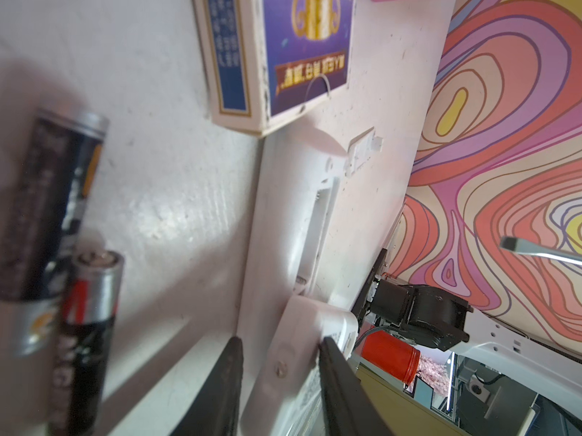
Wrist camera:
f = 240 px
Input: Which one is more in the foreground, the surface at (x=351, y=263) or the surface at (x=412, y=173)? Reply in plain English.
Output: That's the surface at (x=351, y=263).
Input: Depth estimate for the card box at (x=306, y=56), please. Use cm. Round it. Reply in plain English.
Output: Looks like 7 cm.
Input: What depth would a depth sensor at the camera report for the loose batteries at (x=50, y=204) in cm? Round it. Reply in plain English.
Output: Its depth is about 4 cm.
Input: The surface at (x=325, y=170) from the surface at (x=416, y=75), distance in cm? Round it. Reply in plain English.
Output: 31 cm or so.
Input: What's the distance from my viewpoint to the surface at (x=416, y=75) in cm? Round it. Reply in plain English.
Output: Approximately 32 cm.
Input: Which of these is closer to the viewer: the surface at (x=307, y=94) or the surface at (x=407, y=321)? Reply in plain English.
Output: The surface at (x=307, y=94) is in front.
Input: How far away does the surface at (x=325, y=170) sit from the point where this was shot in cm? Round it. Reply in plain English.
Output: That's 9 cm.
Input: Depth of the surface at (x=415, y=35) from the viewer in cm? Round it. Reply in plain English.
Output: Approximately 25 cm.
